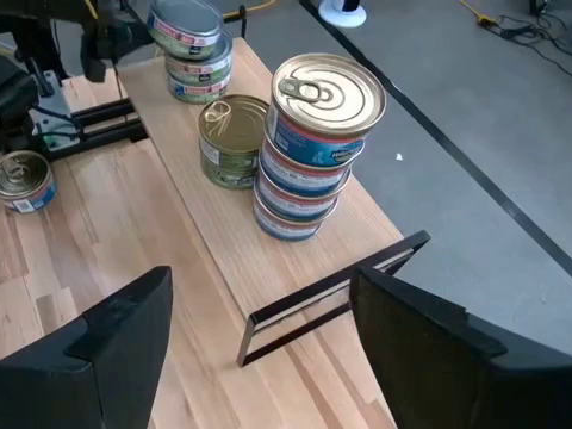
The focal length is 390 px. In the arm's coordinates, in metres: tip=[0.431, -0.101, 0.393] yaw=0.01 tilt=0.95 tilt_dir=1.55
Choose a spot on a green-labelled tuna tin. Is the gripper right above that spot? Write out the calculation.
Green-labelled tuna tin: pixel (184, 23)
Where the gripper would land: (225, 426)
Offset right in the picture ≈ -0.058 m
Offset up in the picture ≈ 0.378 m
Picture right, in the arm's axes = (cos(yaw), sin(yaw)) = (cos(0.01), sin(0.01)) = (1.000, 0.010)
Picture up, in the arm's axes = (-sin(yaw), cos(yaw)) = (-0.010, 1.000)
Move = offset right * picture right + offset up * picture up = -0.058 * (1.000, 0.010) + 0.378 * (-0.010, 1.000) = (-0.062, 0.377) m
New position = tip + move = (0.431, -0.101) + (-0.062, 0.377) = (0.369, 0.276) m
Length of the move = sqrt((-0.062)^2 + 0.377^2) = 0.382 m
Lined up (within 0.02 m)? 0.382 >= 0.02, so no
